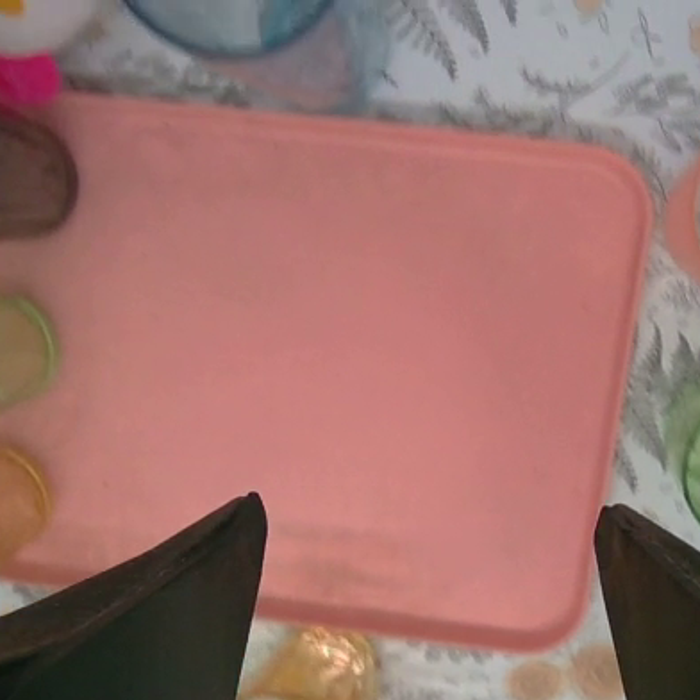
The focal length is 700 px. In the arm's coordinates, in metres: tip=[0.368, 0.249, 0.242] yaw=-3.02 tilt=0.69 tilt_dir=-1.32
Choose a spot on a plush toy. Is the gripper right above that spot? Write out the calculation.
Plush toy: pixel (11, 40)
Where the gripper would land: (479, 383)
Offset right in the picture ~ -0.206 m
Offset up in the picture ~ 0.156 m
Picture right, in the arm's axes = (cos(yaw), sin(yaw)) = (cos(-3.02), sin(-3.02)) = (-0.993, -0.121)
Picture up, in the arm's axes = (-sin(yaw), cos(yaw)) = (0.121, -0.993)
Move = offset right * picture right + offset up * picture up = -0.206 * (-0.993, -0.121) + 0.156 * (0.121, -0.993) = (0.223, -0.130) m
Goal = tip + move = (0.368, 0.249) + (0.223, -0.130) = (0.591, 0.119) m
Distance to move = sqrt(0.223**2 + (-0.130)**2) = 0.258 m
Lined up (within 0.02 m)? 0.258 >= 0.02, so no
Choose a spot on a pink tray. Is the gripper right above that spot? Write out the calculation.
Pink tray: pixel (359, 322)
Where the gripper would land: (479, 383)
Offset right in the picture ~ -0.063 m
Offset up in the picture ~ 0.032 m
Picture right, in the arm's axes = (cos(yaw), sin(yaw)) = (cos(-3.02), sin(-3.02)) = (-0.993, -0.121)
Picture up, in the arm's axes = (-sin(yaw), cos(yaw)) = (0.121, -0.993)
Move = offset right * picture right + offset up * picture up = -0.063 * (-0.993, -0.121) + 0.032 * (0.121, -0.993) = (0.066, -0.024) m
Goal = tip + move = (0.368, 0.249) + (0.066, -0.024) = (0.434, 0.225) m
Distance to move = sqrt(0.066**2 + (-0.024)**2) = 0.070 m
Lined up (within 0.02 m)? 0.070 >= 0.02, so no
